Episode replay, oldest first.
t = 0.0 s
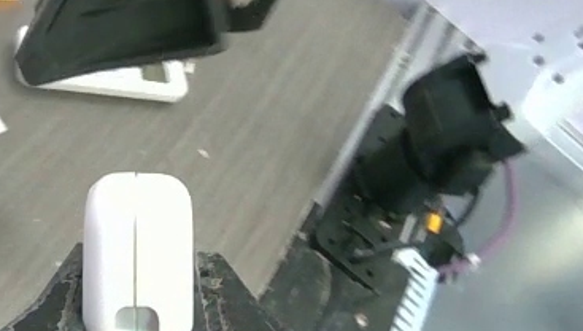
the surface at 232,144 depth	56.9 cm
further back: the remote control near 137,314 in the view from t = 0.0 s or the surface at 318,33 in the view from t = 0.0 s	The surface at 318,33 in the view from t = 0.0 s
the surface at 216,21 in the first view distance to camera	25.2 cm
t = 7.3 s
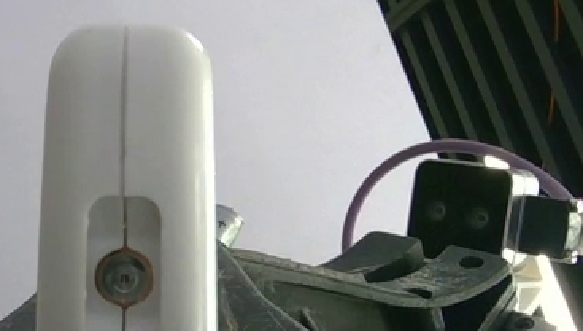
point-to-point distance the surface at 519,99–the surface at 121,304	295.4 cm
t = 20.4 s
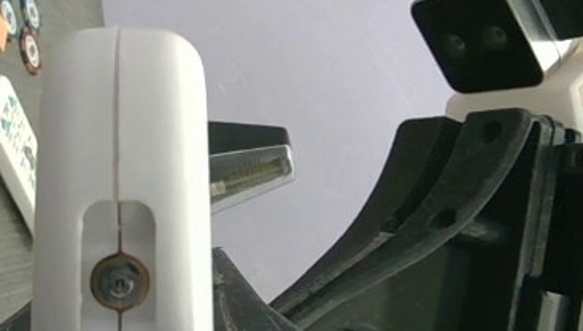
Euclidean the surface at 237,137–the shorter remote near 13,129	22.6 cm
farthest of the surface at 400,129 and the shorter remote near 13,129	The shorter remote near 13,129
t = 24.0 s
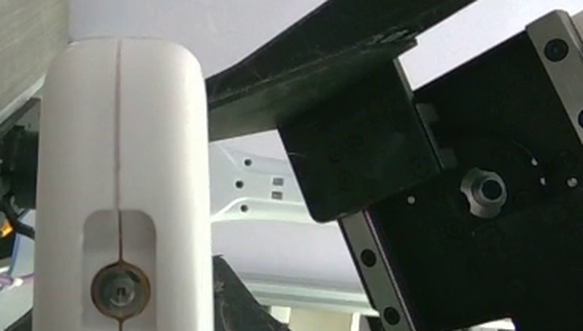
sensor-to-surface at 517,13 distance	82.3 cm
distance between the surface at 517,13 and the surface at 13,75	56.1 cm
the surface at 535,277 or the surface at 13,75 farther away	The surface at 13,75
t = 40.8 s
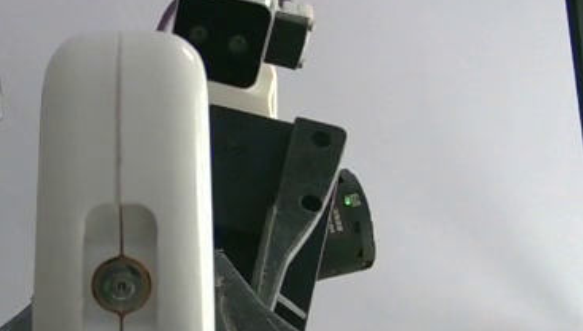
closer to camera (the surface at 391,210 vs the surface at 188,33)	The surface at 188,33
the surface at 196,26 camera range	30.0 cm
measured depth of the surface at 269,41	30.4 cm
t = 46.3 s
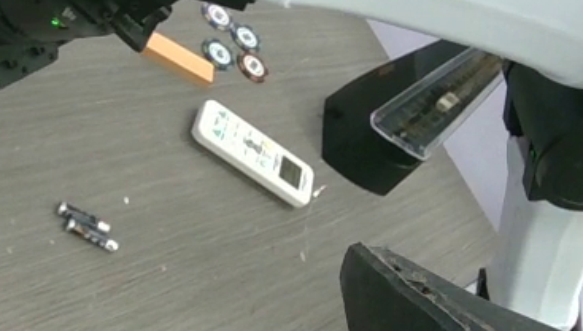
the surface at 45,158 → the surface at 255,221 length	20.6 cm
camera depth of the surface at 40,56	39.9 cm
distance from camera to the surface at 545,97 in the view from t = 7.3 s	285.9 cm
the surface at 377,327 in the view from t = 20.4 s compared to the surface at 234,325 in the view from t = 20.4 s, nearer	The surface at 234,325 in the view from t = 20.4 s
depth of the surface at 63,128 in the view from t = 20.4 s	6.1 cm
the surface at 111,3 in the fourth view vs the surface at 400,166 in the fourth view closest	The surface at 400,166 in the fourth view
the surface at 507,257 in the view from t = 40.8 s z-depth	98.9 cm
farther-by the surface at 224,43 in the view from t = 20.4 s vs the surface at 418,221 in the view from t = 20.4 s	65.2 cm
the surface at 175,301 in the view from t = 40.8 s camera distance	6.7 cm
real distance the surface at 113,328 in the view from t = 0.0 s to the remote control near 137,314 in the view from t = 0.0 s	0.4 cm
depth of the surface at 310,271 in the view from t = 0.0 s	54.8 cm
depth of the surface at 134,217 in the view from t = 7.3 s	6.6 cm
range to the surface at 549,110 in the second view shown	284.6 cm
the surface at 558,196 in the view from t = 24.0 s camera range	19.1 cm
